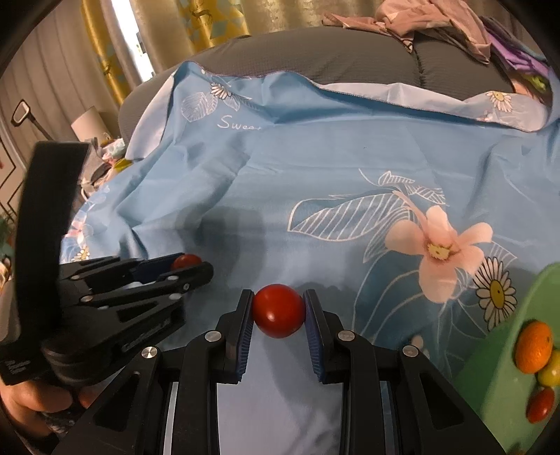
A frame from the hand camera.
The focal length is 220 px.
The depth of the blue cloth at 275,177 relative to the red tomato at 279,308, from the camera's perspective: farther.
The way the blue cloth at 275,177 must go, vertically in the frame, to land at the red tomato at 279,308 is down.
